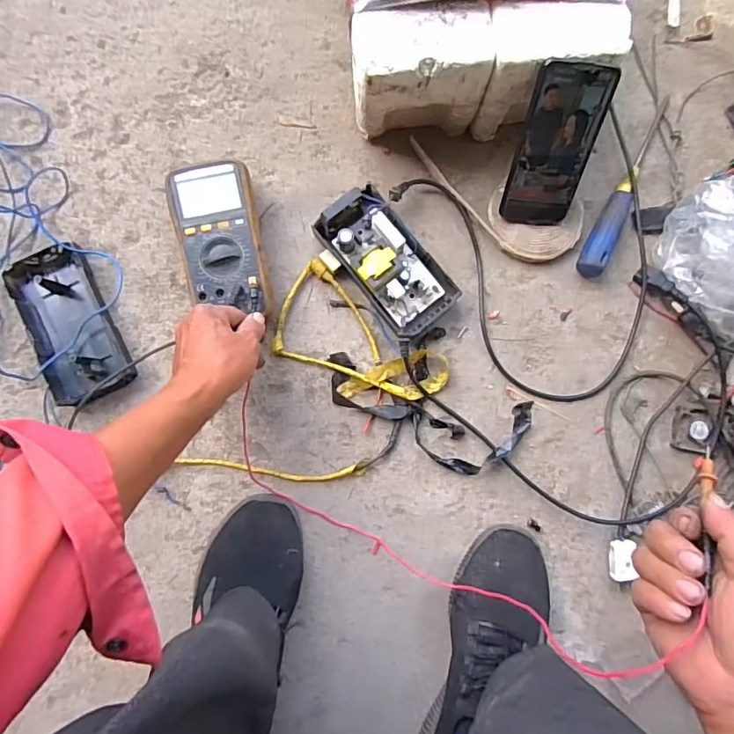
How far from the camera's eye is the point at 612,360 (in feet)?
2.024

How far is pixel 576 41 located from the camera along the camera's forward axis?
482 mm

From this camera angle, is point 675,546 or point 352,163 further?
point 352,163

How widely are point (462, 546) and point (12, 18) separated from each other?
821 millimetres

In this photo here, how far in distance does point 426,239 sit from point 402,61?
192 mm

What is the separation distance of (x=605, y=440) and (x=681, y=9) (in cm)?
54.8

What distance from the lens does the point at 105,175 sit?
595mm

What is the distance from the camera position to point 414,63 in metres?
0.480

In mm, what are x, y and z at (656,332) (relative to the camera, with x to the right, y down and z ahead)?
(358, -43, 627)

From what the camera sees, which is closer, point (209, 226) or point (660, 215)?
point (209, 226)

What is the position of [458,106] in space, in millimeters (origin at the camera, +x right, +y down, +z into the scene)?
(99, -279, 544)

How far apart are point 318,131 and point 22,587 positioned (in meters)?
0.540

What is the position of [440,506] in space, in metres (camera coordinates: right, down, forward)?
(0.085, 0.162, 0.589)

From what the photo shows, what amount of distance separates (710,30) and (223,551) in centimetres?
85.0

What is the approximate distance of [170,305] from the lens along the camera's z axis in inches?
23.12

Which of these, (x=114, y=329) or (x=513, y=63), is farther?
(x=114, y=329)

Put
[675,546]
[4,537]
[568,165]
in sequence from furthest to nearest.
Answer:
[568,165]
[675,546]
[4,537]

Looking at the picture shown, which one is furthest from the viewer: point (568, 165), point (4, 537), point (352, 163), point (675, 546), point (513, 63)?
point (352, 163)

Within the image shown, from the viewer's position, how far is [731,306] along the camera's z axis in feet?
1.892

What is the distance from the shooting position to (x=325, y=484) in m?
0.577

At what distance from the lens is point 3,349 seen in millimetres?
577

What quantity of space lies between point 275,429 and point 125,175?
34.7 cm

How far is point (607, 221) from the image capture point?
23.78 inches
